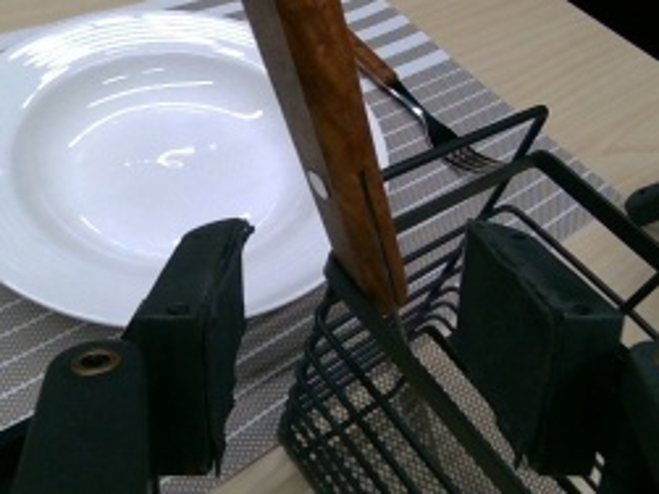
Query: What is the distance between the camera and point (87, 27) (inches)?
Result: Approx. 12.1 inches
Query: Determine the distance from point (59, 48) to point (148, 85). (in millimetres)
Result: Approx. 49 millimetres
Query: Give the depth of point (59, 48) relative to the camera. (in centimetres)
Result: Approx. 29.7 centimetres
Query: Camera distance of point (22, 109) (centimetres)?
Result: Approx. 27.5 centimetres
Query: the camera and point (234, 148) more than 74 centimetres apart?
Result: No
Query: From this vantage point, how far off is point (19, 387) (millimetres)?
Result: Approx. 224 millimetres
